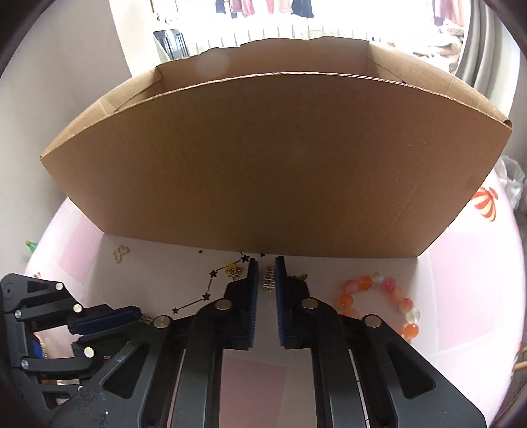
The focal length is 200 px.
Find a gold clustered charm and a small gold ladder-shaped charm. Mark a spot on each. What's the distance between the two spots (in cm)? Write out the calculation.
Gold clustered charm: pixel (233, 272), depth ≈ 12.8 cm
Small gold ladder-shaped charm: pixel (269, 280), depth ≈ 12.0 cm
Gap across the image ≈ 2.4 cm
Depth gap = 12.8 − 12.0 = 0.8 cm
Total distance = √(gap across the image² + depth gap²) = √(2.4² + 0.8²) = 2.5 cm
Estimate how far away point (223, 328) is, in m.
0.07
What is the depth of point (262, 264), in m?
0.13
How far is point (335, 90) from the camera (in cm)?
4.8
